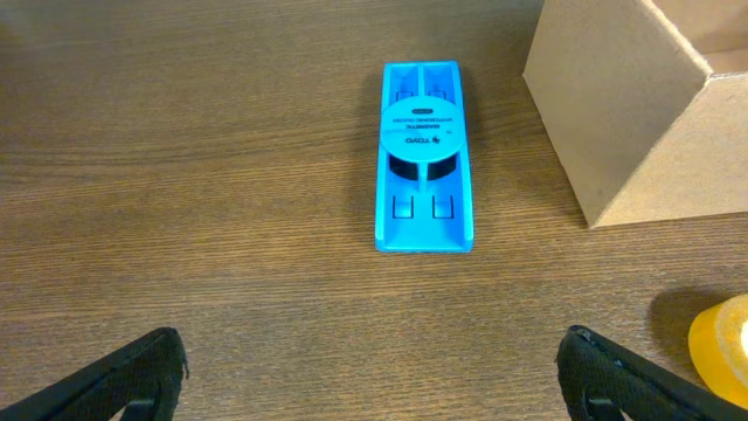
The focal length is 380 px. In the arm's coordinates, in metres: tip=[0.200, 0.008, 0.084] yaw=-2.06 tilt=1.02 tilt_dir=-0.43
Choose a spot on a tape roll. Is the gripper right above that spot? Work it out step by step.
Tape roll: at (718, 335)
Where the gripper would land: (392, 393)
Error right in the picture ~ 0.141 m
Error up in the picture ~ 0.020 m
Picture right, in the arm's axes = (cos(yaw), sin(yaw)) = (cos(-2.06), sin(-2.06)) = (-0.470, -0.883)
Picture up, in the arm's axes = (-sin(yaw), cos(yaw)) = (0.883, -0.470)
Move = error right * picture right + error up * picture up = 0.141 * (-0.470, -0.883) + 0.020 * (0.883, -0.470) = (-0.049, -0.134) m
New position = tip + move = (0.200, 0.008) + (-0.049, -0.134) = (0.151, -0.126) m
Distance to move = sqrt((-0.049)**2 + (-0.134)**2) = 0.143 m
Lined up (within 0.02 m)? 0.143 >= 0.02, so no
